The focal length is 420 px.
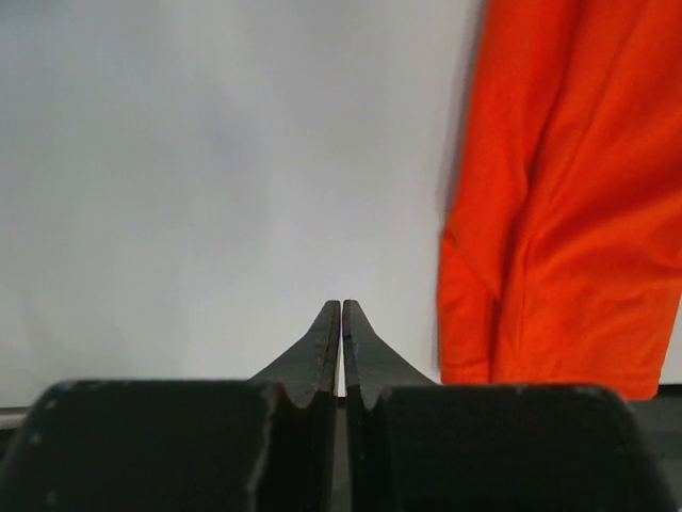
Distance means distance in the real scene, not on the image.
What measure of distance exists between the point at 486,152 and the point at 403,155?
4.2cm

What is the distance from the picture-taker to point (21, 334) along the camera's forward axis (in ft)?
0.85

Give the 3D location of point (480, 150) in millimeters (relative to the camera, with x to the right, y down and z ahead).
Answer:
(71, -53, 211)

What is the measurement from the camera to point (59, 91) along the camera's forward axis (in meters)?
0.20

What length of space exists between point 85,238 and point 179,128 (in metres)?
0.09

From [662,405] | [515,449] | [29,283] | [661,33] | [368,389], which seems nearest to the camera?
[515,449]

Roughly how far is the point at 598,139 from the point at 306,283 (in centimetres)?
17.3

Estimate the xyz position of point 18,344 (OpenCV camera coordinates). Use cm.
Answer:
(-20.4, 5.6, 26.1)

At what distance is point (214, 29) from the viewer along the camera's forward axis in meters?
0.20

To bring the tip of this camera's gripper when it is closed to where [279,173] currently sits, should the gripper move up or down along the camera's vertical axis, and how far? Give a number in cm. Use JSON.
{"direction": "up", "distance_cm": 6.2}

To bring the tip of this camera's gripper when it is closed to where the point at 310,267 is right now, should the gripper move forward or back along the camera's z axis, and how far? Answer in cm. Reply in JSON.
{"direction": "forward", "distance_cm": 9.6}

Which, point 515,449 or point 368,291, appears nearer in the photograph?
point 515,449

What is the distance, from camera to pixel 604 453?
0.099 ft

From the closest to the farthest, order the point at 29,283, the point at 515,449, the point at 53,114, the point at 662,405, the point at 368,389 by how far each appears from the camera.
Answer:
the point at 515,449
the point at 368,389
the point at 53,114
the point at 29,283
the point at 662,405

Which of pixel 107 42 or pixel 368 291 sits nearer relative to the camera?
pixel 107 42

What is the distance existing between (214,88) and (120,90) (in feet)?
0.15

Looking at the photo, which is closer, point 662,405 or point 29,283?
point 29,283

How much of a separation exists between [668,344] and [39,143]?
385mm

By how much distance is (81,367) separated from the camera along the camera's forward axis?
0.27 meters

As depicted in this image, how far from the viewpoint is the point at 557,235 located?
8.90 inches

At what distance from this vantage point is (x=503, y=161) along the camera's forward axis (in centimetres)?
21.0

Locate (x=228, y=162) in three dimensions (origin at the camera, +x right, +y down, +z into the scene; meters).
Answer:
(-0.060, -0.049, 0.220)

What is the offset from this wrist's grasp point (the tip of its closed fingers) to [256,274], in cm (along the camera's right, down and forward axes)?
(-4.8, -0.6, 9.7)

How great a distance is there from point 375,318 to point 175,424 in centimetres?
23.2

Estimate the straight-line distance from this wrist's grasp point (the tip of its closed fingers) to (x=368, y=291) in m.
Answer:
0.10

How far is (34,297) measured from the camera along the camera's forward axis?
248mm

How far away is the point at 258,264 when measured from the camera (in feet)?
0.80
